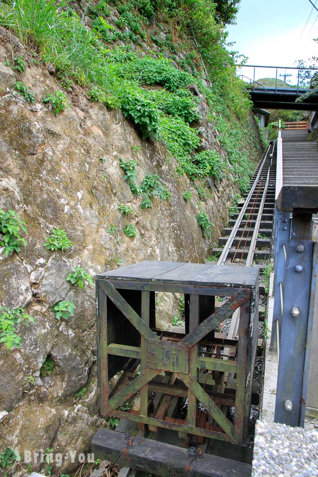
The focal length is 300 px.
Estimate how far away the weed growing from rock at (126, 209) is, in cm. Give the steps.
Edge pixels: (117, 208), (133, 212)
Real span ≈ 25.1 cm
Apparent span = sqrt((133 - 117)^2 + (212 - 208)^2) = 16 px
Depth = focal length * real span / apparent span = 300 * 25.1 / 16 = 470.6 cm
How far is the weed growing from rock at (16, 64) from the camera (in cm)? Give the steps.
Edge pixels: (4, 64), (25, 64)
Real span ≈ 23.3 cm
Apparent span = 25 - 4 = 21 px
Depth = focal length * real span / apparent span = 300 * 23.3 / 21 = 332.9 cm
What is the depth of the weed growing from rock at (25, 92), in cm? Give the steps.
Edge pixels: (15, 83), (35, 100)
Real span ≈ 29.9 cm
Apparent span = sqrt((35 - 15)^2 + (100 - 83)^2) = 26 px
Depth = focal length * real span / apparent span = 300 * 29.9 / 26 = 345.0 cm
